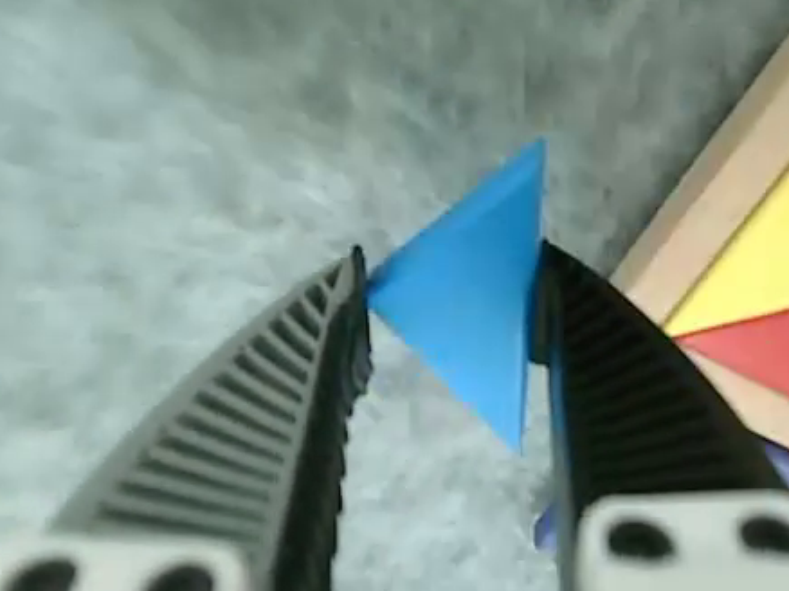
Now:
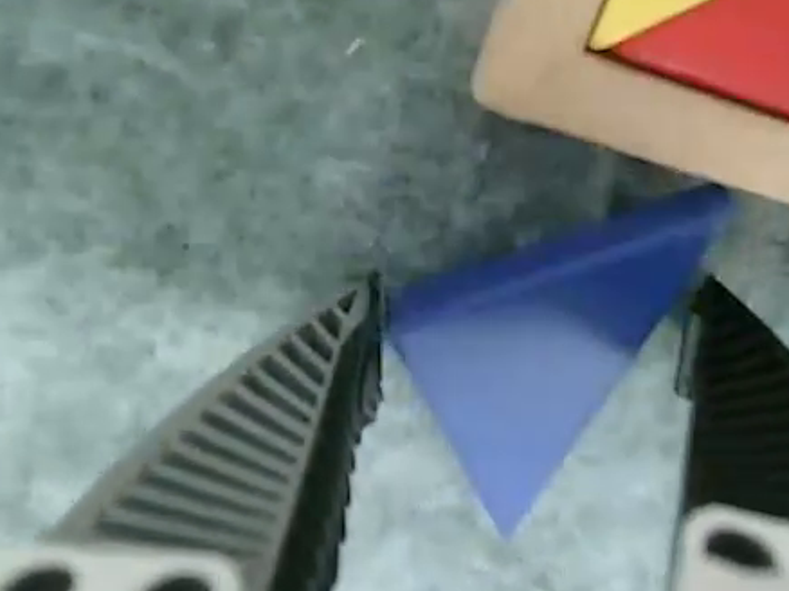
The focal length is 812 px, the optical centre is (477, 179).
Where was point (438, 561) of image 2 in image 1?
[451, 544]
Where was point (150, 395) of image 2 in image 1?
hidden
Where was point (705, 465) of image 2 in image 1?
on the gripper
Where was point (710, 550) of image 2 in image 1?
on the gripper
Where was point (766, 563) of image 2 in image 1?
on the gripper
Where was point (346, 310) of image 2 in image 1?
on the gripper
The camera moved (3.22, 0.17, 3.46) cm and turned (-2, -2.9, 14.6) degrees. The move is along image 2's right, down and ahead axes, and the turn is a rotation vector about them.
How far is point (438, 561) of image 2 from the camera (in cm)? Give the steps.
Same point in image 1: (451, 544)
Lens distortion: small
Without the rotation = (451, 544) rotated by (2, 2.9, -14.6) degrees = (580, 501)
Shift in x = 580 - 438 = 142 px
Pixels from centre = 580 - 477 = 103 px
Depth = (focal length · move right - pixels from centre · move ahead) / shift = (812 · 3.22 - 103 · 3.46) / 142 = (2614.64 - 356.38) / 142 = 2258.26 / 142 = 15.9 cm
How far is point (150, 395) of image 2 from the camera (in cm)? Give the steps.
Same point in image 1: hidden, so can't triangulate
Estimated depth ≈ 13.8 cm
